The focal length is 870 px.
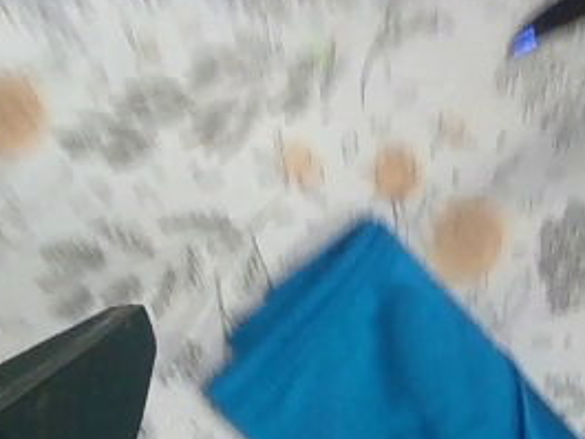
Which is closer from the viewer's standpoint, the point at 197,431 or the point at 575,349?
the point at 197,431

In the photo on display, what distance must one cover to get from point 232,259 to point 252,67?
72mm

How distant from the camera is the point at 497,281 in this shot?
337mm

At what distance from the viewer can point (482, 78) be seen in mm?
344

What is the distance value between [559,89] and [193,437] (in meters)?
0.199

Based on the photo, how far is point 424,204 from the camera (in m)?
0.336

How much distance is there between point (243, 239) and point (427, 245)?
0.231 ft

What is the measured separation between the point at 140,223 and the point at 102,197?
0.016 m

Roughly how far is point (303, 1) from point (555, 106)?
11.1 cm

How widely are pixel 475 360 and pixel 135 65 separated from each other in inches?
6.51

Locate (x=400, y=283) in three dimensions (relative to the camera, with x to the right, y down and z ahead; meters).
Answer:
(0.040, 0.023, 0.315)

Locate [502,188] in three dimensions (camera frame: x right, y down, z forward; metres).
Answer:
(0.084, -0.012, 0.341)

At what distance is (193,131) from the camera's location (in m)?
0.325

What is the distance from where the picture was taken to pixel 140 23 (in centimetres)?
32.6

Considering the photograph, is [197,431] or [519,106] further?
[519,106]

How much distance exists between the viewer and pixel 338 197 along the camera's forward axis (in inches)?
13.03

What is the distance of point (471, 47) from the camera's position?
0.344 m

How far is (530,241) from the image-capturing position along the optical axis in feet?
1.117

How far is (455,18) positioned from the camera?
345 mm

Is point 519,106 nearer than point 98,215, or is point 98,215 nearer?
point 98,215

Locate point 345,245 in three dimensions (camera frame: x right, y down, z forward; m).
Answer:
(0.020, 0.010, 0.323)
